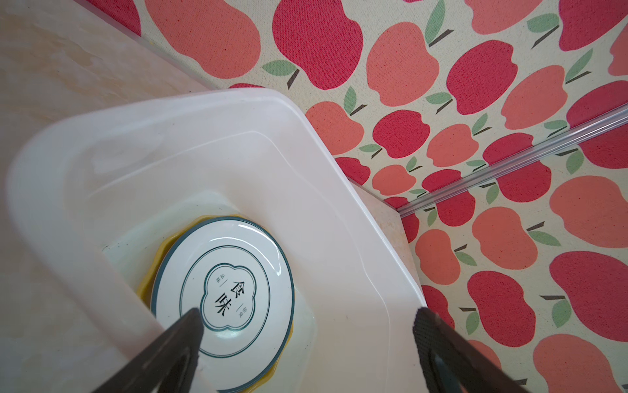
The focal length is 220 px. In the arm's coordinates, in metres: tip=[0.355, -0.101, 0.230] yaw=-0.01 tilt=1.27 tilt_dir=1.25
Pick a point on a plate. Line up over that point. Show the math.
Plate: pixel (223, 272)
Where the gripper would land: (156, 351)
Gap right in the picture: about 0.037 m
Gap up in the picture: about 0.075 m
Picture right, in the arm's axes = (cos(yaw), sin(yaw)) = (cos(-0.01), sin(-0.01)) = (1.000, -0.010)
Picture up, in the arm's axes = (-sin(yaw), cos(yaw)) = (0.010, 1.000)
Move = gap right * picture right + gap up * picture up = 0.037 * (1.000, -0.010) + 0.075 * (0.010, 1.000) = (0.038, 0.075) m
Target = tip + move = (0.355, -0.101) + (0.038, 0.075) = (0.393, -0.026) m
Distance to move = sqrt(0.038^2 + 0.075^2) = 0.084 m
Lined up before the move (within 0.02 m)? 0.084 >= 0.02, so no
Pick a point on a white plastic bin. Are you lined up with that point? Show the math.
White plastic bin: pixel (245, 128)
Where the gripper would land: (156, 351)
Gap right in the picture: about -0.022 m (measured parallel to the ground, though from here the point appears right of the landing spot)
Gap up in the picture: about 0.178 m
Picture right, in the arm's axes = (cos(yaw), sin(yaw)) = (cos(-0.01), sin(-0.01)) = (1.000, -0.010)
Picture up, in the arm's axes = (-sin(yaw), cos(yaw)) = (0.010, 1.000)
Move = gap right * picture right + gap up * picture up = -0.022 * (1.000, -0.010) + 0.178 * (0.010, 1.000) = (-0.020, 0.178) m
Target = tip + move = (0.355, -0.101) + (-0.020, 0.178) = (0.335, 0.077) m
Distance to move = sqrt((-0.020)^2 + 0.178^2) = 0.179 m
Lined up (within 0.02 m)? 0.179 >= 0.02, so no
